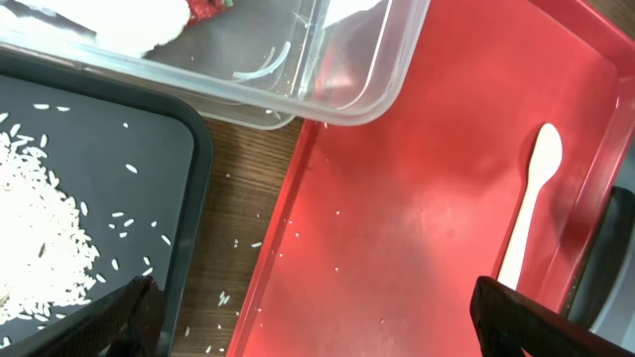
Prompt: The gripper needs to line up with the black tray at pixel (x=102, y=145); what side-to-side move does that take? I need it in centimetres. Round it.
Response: Estimate: 11 cm left.

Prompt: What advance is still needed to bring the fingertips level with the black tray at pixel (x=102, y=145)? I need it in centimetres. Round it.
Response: It's 9 cm.

